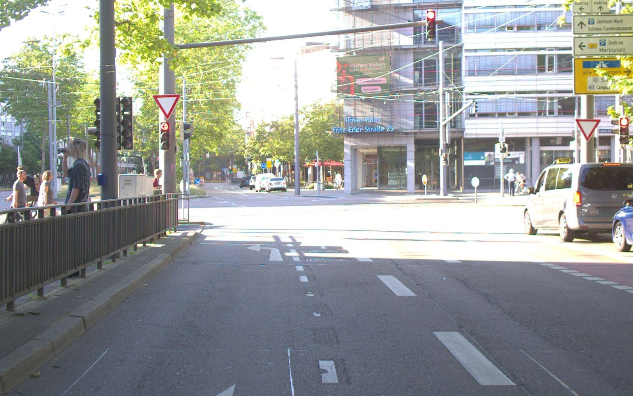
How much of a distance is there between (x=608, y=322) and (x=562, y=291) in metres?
3.16

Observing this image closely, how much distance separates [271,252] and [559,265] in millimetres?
5652

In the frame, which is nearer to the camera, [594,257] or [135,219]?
[135,219]

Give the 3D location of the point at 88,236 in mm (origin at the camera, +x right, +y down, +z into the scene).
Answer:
(-2930, 546, 14678)

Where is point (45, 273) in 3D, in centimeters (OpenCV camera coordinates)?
(-284, 83, 1194)

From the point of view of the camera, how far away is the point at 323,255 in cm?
2129

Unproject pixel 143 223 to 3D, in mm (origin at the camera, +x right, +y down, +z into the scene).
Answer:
(-3086, 527, 20433)

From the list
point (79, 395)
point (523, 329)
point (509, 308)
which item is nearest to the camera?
point (79, 395)

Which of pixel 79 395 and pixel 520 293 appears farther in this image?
pixel 520 293

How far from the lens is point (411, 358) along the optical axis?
31.0 ft

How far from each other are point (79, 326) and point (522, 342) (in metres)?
4.08

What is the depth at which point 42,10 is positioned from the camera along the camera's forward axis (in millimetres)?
22120

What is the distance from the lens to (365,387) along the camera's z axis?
8.22 meters

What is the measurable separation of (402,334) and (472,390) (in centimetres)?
279

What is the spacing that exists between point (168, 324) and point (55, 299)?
1.50 meters

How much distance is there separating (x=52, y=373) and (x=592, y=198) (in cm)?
1921

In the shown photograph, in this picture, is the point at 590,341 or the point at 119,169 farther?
the point at 119,169

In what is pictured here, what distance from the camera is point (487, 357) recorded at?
9.62 metres

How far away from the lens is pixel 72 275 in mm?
13427

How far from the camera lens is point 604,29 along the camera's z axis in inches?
1444

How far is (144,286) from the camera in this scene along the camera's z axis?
48.6ft

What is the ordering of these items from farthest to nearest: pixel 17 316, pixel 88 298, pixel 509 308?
pixel 509 308
pixel 88 298
pixel 17 316

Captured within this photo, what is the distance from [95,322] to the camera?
1094 centimetres
